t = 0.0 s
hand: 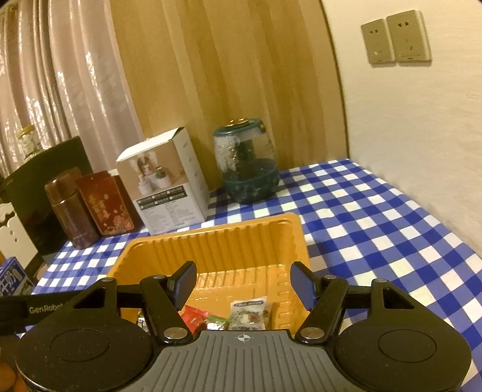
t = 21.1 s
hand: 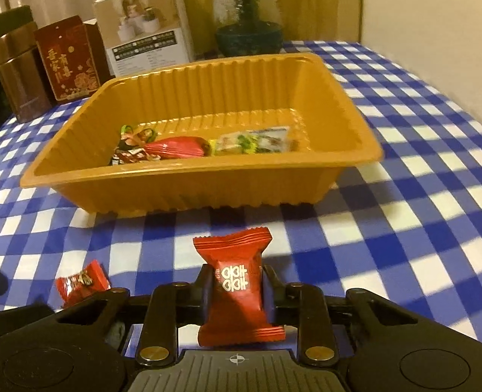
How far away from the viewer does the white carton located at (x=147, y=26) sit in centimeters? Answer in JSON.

{"result_cm": 37.8}

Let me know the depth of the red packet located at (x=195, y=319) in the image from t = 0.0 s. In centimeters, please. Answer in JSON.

{"result_cm": 23.4}

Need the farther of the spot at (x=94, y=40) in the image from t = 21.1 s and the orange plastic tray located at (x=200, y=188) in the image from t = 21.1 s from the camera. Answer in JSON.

{"result": "spot at (x=94, y=40) in the image from t = 21.1 s"}

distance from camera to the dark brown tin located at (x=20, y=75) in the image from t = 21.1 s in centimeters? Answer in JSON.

{"result_cm": 38.4}

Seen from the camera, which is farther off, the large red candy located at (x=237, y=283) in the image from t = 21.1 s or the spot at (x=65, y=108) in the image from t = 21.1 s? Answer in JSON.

{"result": "spot at (x=65, y=108) in the image from t = 21.1 s"}

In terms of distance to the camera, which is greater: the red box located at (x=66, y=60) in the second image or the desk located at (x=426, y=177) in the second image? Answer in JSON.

{"result": "red box"}

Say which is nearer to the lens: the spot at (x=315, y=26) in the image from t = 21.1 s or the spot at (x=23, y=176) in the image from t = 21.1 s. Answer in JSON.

{"result": "spot at (x=23, y=176) in the image from t = 21.1 s"}

